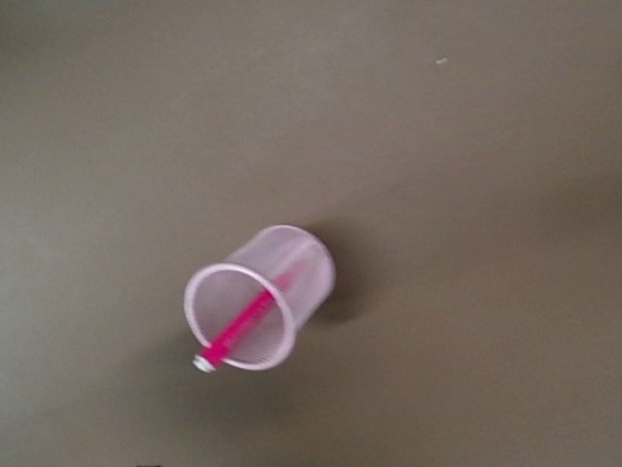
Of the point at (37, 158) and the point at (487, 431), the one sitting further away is the point at (37, 158).
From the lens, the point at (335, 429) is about twenty-two inches away.
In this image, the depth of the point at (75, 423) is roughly twenty-nine inches.
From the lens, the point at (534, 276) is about seventeen inches away.
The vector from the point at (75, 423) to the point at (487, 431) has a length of twenty inches.
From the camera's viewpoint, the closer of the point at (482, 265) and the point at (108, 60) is the point at (482, 265).
